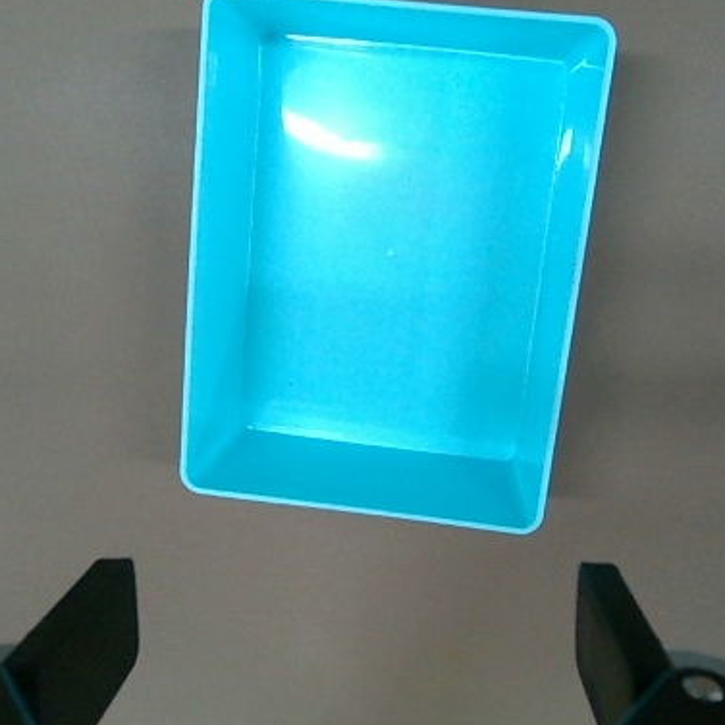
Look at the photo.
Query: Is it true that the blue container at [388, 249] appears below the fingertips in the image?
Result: no
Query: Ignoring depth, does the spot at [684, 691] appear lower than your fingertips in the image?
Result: yes
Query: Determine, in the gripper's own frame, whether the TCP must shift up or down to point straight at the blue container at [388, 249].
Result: up
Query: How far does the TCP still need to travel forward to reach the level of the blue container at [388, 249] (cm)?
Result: 40.0
